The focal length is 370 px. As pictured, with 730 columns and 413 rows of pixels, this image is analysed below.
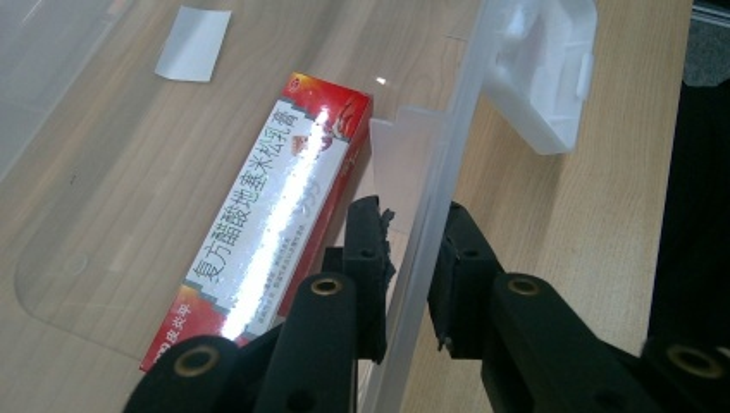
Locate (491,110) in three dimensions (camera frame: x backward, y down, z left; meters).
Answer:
(-0.196, -0.050, -0.067)

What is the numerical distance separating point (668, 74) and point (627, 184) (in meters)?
0.074

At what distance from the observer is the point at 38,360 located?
0.542 feet

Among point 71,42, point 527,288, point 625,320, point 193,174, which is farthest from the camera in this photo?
point 71,42

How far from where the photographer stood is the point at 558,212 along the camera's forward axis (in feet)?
0.578

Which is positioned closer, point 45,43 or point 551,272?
point 551,272

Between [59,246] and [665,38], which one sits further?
[665,38]

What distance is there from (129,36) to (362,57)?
0.140 metres

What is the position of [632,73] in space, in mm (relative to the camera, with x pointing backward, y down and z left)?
(-201, -72, -147)

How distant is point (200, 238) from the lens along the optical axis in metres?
0.178

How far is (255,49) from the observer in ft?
0.702

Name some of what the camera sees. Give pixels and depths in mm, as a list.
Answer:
- carton [276,214]: 167 mm

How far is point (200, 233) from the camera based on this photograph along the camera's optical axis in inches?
7.02

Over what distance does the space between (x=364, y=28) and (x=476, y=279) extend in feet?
0.608

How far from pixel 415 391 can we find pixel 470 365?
2.5cm

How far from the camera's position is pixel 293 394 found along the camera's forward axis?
0.050 m

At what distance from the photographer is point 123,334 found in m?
0.164

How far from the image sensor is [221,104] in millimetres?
202
